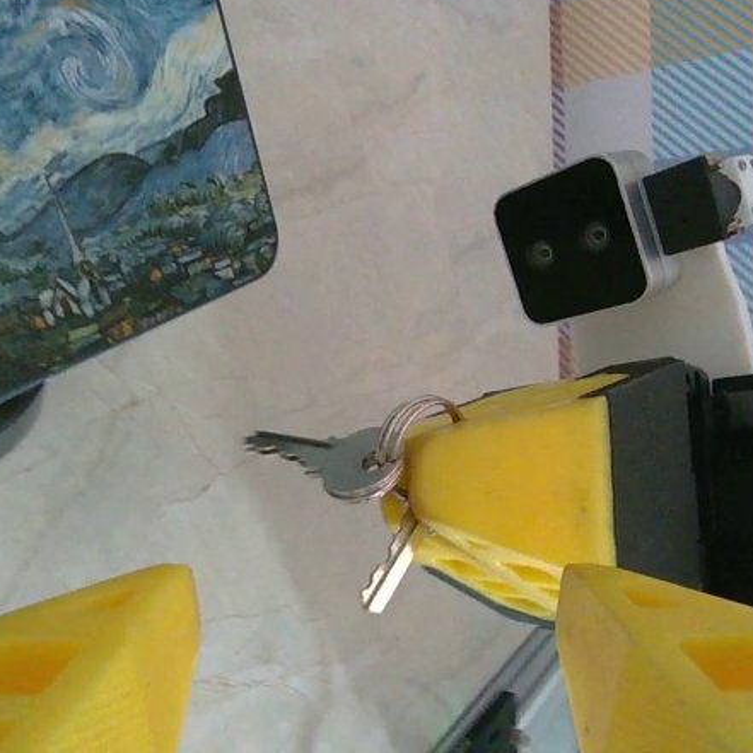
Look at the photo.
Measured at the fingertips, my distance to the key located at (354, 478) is 0.03 meters.
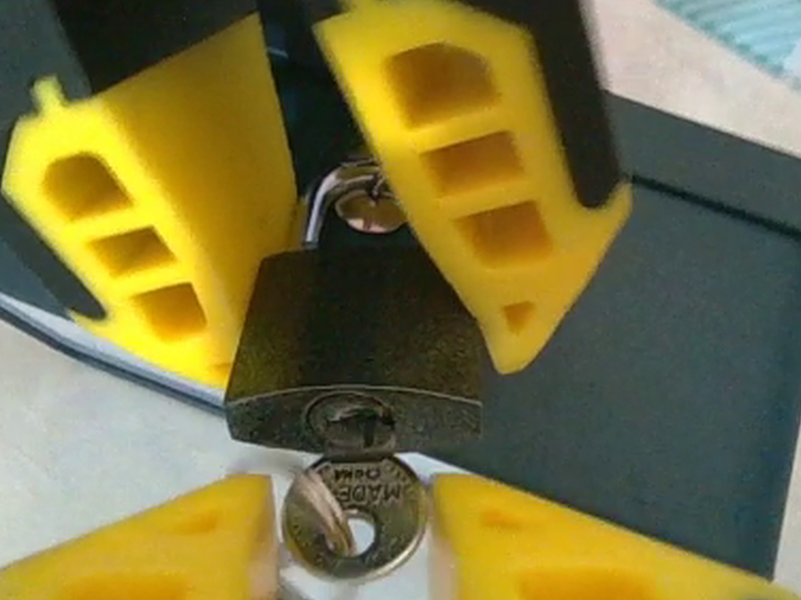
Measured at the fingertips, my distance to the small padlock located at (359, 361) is 0.02 meters.
